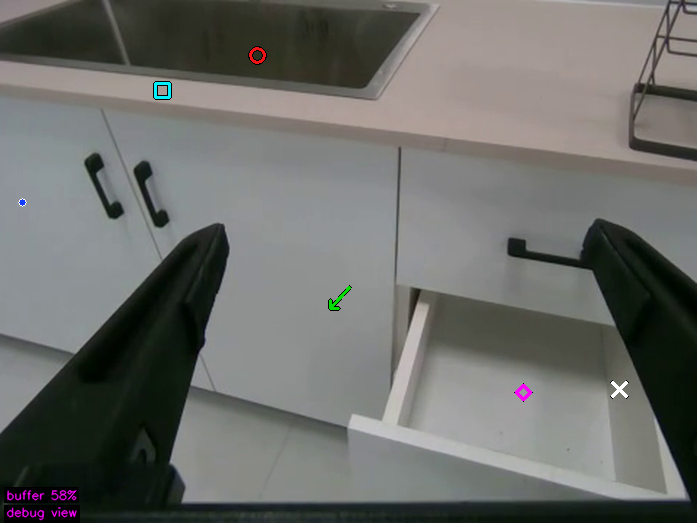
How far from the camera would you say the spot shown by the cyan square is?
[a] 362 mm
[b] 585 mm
[b] 585 mm
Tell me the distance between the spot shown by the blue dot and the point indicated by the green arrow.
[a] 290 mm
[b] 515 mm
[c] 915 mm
[b] 515 mm
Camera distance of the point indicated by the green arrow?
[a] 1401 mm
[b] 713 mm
[b] 713 mm
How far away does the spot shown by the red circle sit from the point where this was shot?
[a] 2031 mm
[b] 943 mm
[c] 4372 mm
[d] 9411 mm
[b] 943 mm
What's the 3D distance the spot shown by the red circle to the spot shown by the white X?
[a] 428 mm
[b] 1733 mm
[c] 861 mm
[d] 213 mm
[c] 861 mm
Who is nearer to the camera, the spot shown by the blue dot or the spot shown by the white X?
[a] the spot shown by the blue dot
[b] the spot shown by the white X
[b] the spot shown by the white X
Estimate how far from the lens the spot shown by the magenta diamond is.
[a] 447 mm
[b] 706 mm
[b] 706 mm
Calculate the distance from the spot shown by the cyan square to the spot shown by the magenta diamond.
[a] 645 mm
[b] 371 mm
[a] 645 mm
